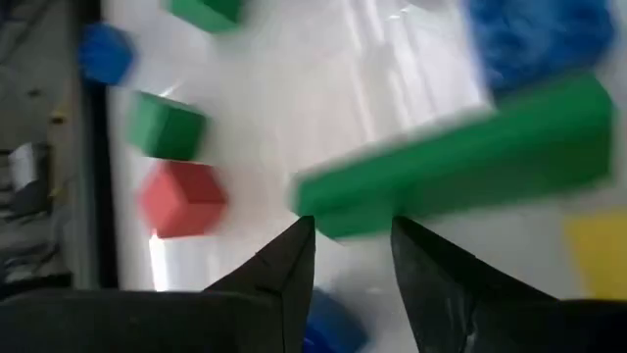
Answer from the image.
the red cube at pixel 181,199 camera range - 15.2 cm
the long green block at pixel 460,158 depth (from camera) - 9.0 cm
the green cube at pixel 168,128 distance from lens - 17.1 cm
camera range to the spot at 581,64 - 8.7 cm
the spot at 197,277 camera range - 18.6 cm
